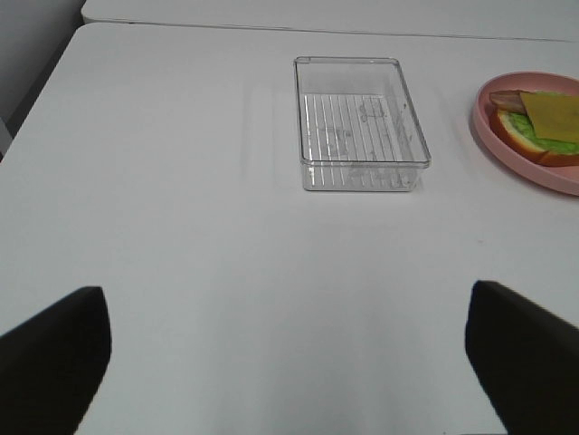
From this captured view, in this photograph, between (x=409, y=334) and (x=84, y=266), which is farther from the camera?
(x=84, y=266)

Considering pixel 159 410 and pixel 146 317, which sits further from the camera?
pixel 146 317

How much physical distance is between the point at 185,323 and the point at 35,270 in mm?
146

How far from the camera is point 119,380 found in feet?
1.117

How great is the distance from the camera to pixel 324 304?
0.388m

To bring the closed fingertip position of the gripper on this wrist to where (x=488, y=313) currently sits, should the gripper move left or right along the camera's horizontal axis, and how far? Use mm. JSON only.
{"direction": "right", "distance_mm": 49}

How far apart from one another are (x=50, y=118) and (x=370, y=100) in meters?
0.396

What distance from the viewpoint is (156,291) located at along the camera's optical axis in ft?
1.281

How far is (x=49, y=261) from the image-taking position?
0.405 meters

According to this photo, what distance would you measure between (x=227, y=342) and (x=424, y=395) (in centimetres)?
15.8

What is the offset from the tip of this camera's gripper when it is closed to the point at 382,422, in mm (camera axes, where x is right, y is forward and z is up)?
(69, 207, -132)

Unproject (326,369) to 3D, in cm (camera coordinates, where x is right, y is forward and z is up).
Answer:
(3.0, 35.2, -13.4)

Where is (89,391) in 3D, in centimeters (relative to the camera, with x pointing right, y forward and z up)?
(-4.8, 10.9, -4.7)

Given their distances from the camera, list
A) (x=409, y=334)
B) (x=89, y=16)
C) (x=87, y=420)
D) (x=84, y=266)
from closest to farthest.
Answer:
(x=87, y=420)
(x=409, y=334)
(x=84, y=266)
(x=89, y=16)

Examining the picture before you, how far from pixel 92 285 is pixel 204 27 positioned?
1.482 ft

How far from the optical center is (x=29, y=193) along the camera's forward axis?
45.7 centimetres

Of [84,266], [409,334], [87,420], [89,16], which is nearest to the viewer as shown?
[87,420]

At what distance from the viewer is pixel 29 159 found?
48.9cm

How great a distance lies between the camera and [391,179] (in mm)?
472

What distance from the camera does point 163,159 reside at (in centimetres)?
49.7

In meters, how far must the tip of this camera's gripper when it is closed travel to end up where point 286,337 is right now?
0.260

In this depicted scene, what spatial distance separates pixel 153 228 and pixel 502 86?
1.547 ft

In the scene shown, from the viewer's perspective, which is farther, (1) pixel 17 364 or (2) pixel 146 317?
(2) pixel 146 317

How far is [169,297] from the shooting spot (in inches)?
15.24

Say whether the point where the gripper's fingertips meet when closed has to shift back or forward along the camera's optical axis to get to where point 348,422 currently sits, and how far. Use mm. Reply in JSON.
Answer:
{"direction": "forward", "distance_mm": 206}

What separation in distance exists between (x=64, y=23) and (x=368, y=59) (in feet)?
1.597

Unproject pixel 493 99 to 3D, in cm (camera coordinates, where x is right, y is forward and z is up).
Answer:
(25.4, 55.5, 12.1)
